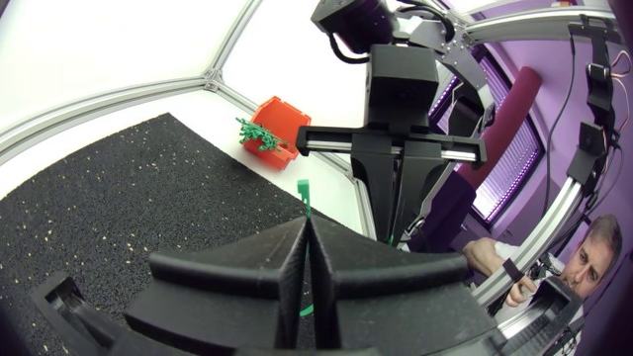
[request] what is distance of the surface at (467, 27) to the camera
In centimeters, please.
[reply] 55.1 cm.
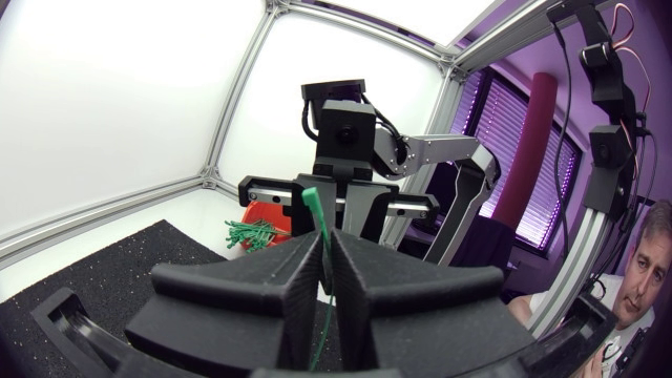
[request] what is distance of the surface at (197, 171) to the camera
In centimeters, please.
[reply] 81.3 cm.
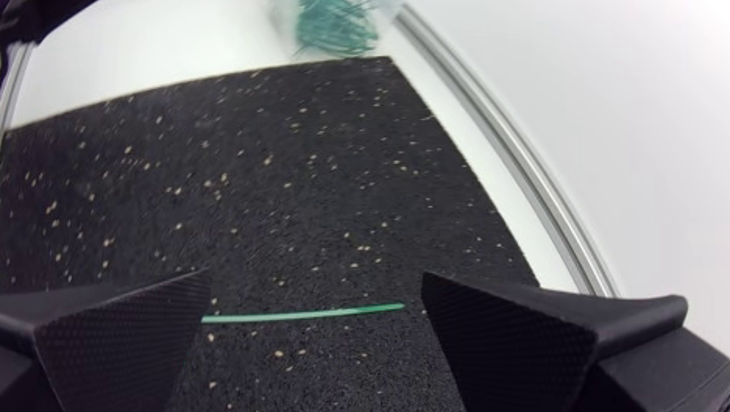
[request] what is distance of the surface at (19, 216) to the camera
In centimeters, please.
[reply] 24.2 cm.
